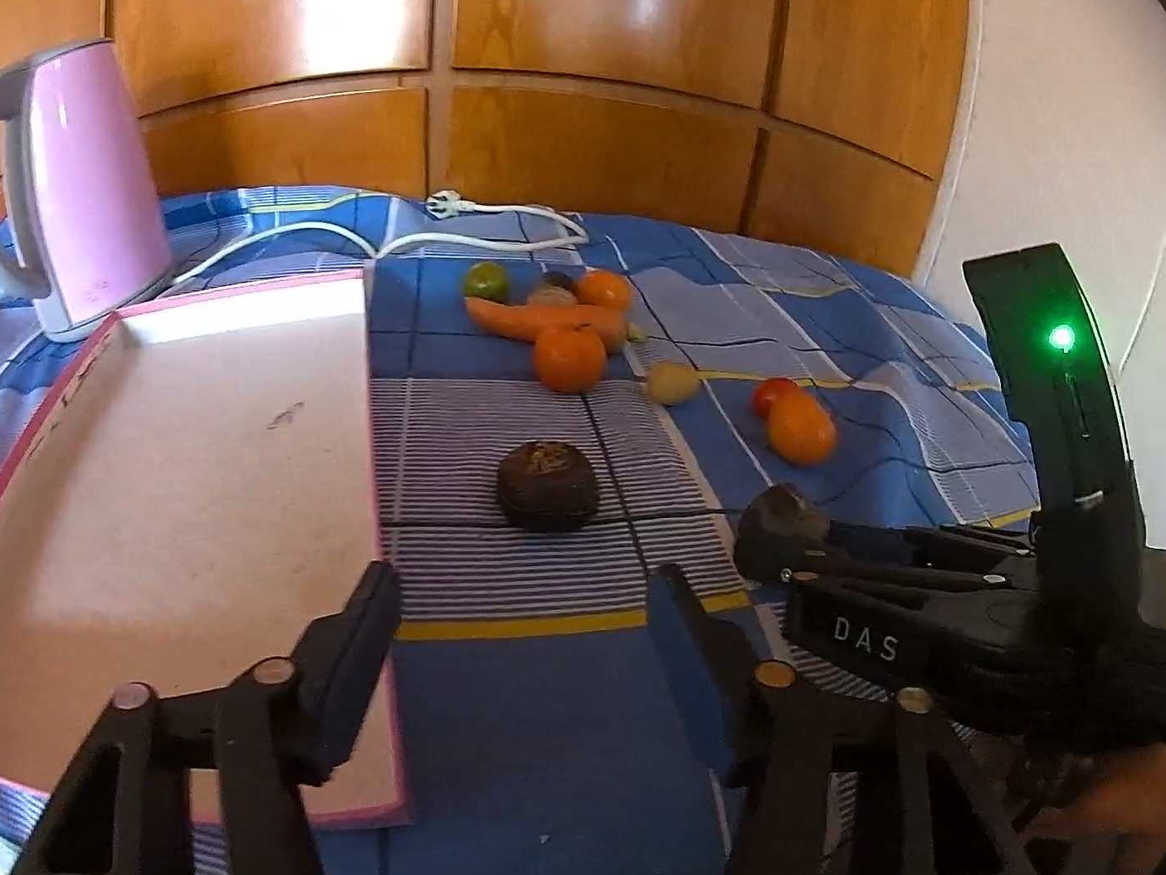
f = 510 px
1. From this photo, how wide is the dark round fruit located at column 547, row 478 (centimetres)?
About 3.9 cm.
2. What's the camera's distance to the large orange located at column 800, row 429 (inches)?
Approximately 9.0 in.
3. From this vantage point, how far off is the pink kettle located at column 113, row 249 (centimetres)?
It's roughly 28.3 cm from the lens.
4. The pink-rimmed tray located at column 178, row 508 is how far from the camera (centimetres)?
18.1 cm, roughly.
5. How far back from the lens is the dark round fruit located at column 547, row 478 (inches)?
The depth is 7.5 in.
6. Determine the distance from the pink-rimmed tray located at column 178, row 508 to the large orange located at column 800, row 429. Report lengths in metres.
Close to 0.293 m.
